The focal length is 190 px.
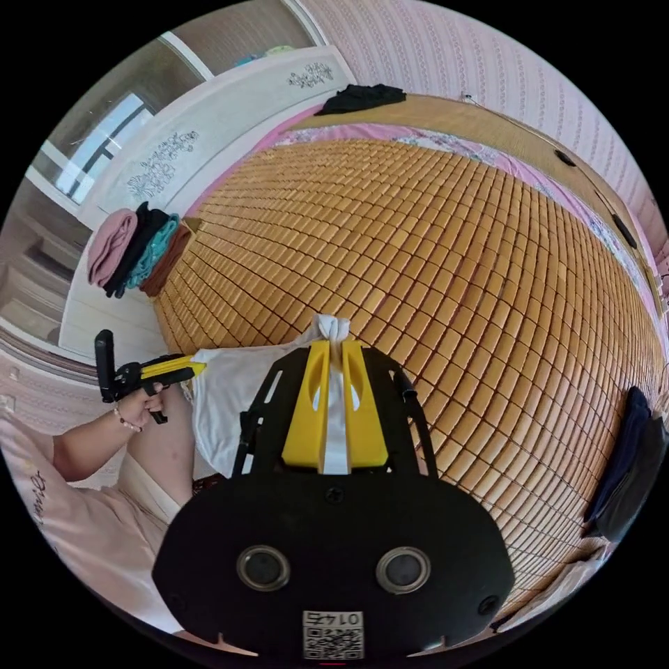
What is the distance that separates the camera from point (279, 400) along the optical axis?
78mm

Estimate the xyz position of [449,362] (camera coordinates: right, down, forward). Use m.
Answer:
(0.141, 0.025, 0.216)

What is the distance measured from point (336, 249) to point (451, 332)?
0.739 ft

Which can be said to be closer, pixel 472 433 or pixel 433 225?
pixel 472 433

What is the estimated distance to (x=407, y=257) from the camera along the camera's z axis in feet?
0.879

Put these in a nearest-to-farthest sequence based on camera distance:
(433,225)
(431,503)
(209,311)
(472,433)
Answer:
(431,503)
(472,433)
(433,225)
(209,311)

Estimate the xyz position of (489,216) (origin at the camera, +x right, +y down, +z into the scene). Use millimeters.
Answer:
(276, -224, 241)

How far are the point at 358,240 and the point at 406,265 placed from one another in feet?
0.313

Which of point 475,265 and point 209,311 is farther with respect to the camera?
point 209,311

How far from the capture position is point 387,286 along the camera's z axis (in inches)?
10.48

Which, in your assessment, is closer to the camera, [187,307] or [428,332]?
[428,332]

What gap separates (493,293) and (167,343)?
70.3 centimetres

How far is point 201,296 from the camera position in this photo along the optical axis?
1.303ft

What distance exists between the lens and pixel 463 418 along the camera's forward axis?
0.194 metres

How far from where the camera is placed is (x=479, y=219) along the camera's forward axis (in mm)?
245

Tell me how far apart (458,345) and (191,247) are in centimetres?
77.6

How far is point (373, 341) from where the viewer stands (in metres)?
0.252

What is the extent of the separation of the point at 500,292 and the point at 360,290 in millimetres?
207

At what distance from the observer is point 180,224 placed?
490mm

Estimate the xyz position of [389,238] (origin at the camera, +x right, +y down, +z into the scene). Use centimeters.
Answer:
(8.8, -16.8, 28.6)

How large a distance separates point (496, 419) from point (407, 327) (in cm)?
16.6

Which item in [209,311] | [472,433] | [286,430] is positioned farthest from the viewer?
[209,311]

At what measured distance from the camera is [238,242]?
1.338ft
